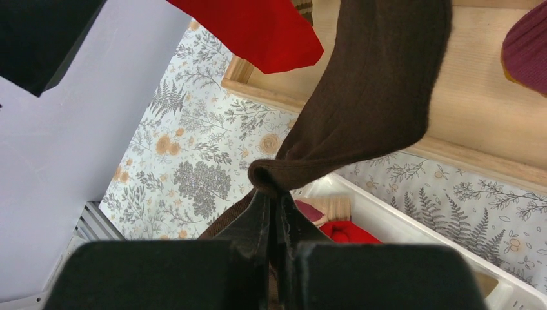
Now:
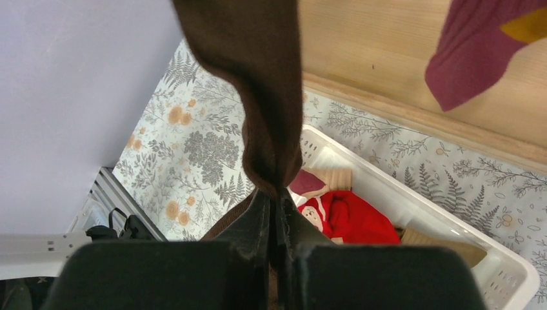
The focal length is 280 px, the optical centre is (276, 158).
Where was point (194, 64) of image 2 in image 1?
[181, 92]
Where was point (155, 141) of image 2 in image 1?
[143, 173]
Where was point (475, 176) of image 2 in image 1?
[476, 199]
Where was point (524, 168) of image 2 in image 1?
[526, 190]
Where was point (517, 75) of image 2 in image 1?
[509, 95]
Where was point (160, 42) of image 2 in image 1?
[145, 71]
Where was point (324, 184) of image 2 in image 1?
[322, 214]
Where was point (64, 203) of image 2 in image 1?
[48, 242]
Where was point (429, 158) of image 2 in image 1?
[428, 182]
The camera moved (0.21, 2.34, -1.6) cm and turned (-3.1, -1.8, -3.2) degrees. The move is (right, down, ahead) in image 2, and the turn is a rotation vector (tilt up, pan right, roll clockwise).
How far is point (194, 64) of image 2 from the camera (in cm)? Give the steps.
Match in image 1: (181, 92)
Lens distortion: small
Corrected for the turn = (181, 92) rotated by (3.1, 1.8, 3.2) degrees = (194, 72)
Parallax in y = 72 - 64 = 8 px, too small to triangulate
Depth ~ 65.7 cm
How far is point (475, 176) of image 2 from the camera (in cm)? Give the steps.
Match in image 1: (476, 199)
Lens distortion: small
Corrected for the turn = (476, 199) rotated by (3.1, 1.8, 3.2) degrees = (486, 196)
Parallax in y = 196 - 176 = 20 px
Pixels from centre = 196 - 158 = 38 px
Depth = (focal length * move down - pixels from centre * move ahead) / parallax = (280 * 2.34 - 38 * (-1.6)) / 20 = (655.2 - (-60.8)) / 20 = 716 / 20 = 35.8 cm
